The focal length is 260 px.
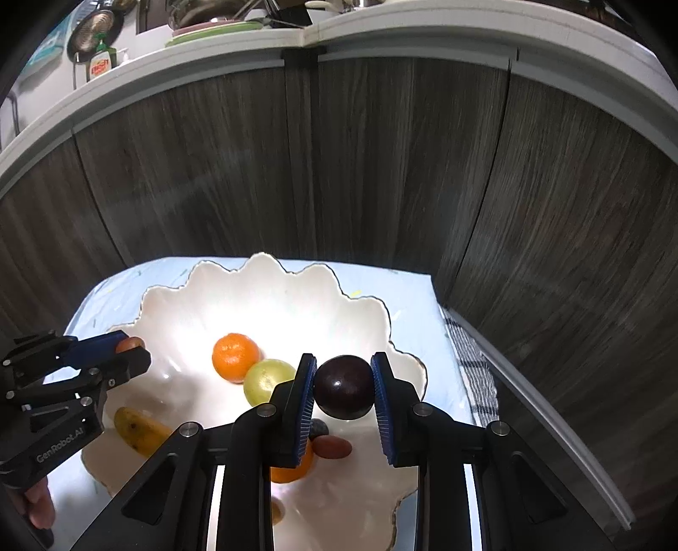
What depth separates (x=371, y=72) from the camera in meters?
0.259

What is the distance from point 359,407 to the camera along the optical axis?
0.104 meters

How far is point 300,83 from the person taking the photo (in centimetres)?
37.3

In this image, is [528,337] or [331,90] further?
[331,90]

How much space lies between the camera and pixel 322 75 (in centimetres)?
33.6

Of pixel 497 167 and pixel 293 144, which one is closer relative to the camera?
pixel 497 167

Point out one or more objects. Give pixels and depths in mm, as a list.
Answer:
- dark round plum (344,387): 102 mm

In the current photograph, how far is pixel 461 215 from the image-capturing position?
26.8cm

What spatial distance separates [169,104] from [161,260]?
266mm

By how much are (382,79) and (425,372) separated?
341 millimetres

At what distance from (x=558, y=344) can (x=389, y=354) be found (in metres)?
0.200

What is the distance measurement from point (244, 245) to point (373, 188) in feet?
1.044

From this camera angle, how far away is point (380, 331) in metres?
0.198

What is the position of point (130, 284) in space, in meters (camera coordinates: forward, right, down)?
(0.307, -0.329, -0.012)

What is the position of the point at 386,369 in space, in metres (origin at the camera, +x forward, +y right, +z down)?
(0.104, 0.018, 0.032)

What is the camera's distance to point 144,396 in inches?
7.18

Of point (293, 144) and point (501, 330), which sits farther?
point (293, 144)

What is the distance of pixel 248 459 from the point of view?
0.056 meters
